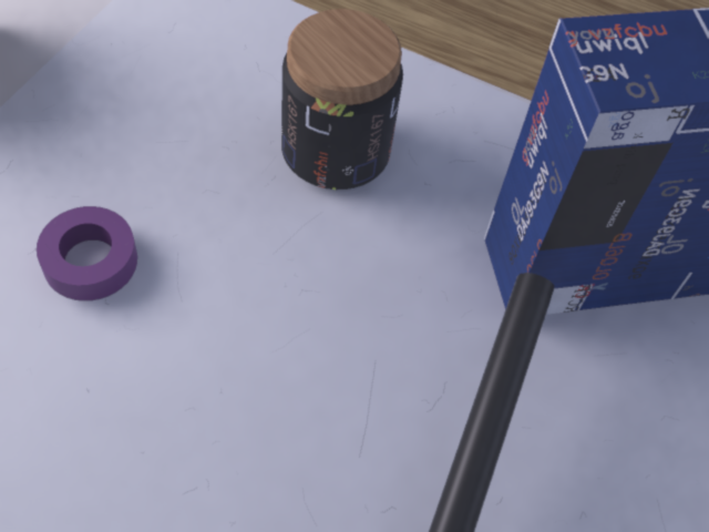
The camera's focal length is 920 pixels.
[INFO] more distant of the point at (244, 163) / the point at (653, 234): The point at (244, 163).
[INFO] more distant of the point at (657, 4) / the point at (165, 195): The point at (657, 4).
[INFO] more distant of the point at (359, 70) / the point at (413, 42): The point at (413, 42).
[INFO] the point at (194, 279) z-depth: 57.9 centimeters.
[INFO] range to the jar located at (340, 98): 54.8 centimeters.
